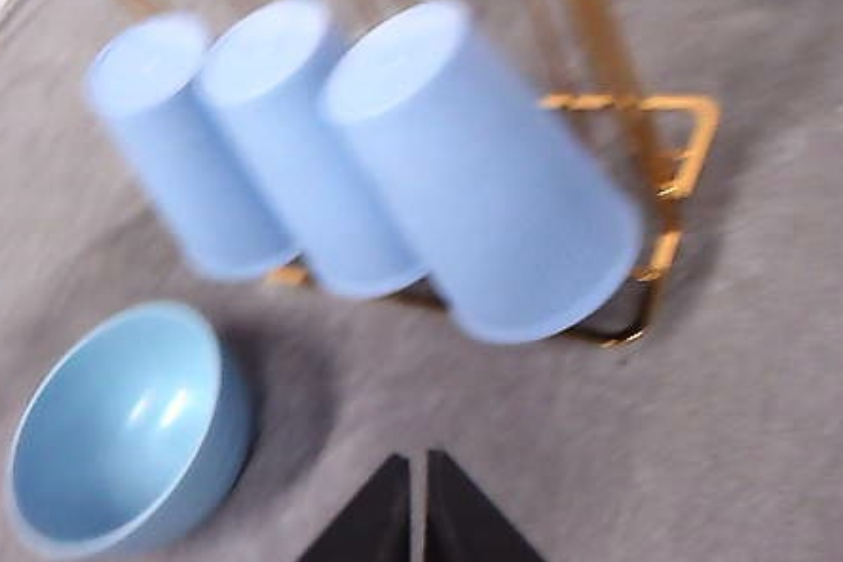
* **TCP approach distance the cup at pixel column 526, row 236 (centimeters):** 17
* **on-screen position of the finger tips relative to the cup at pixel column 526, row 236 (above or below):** below
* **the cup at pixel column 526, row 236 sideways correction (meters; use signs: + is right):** 0.04
